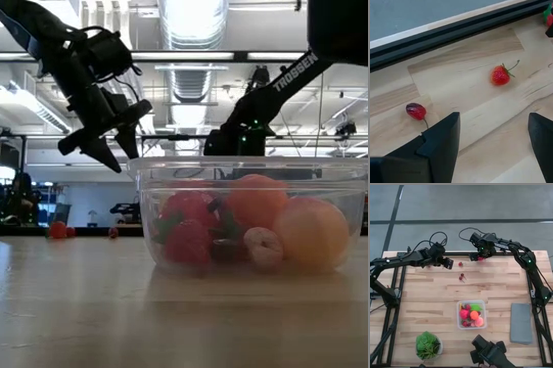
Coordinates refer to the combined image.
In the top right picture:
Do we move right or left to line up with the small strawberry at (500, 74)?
right
